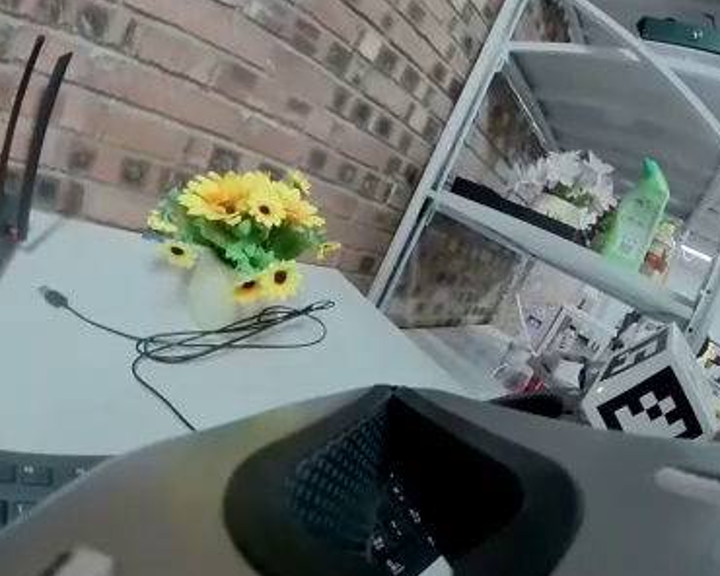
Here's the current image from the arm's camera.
**the surface at (390, 308) vs the surface at (654, 226), which is further away
Tell me briefly.**
The surface at (390, 308).

**From this vantage point, how far off is the surface at (158, 181)? Tell me briefly.**
Roughly 38.3 cm from the viewpoint.

**Which one's nearer, the surface at (324, 335) or the surface at (466, 92)? Tell me briefly.**
The surface at (324, 335) sits closer.

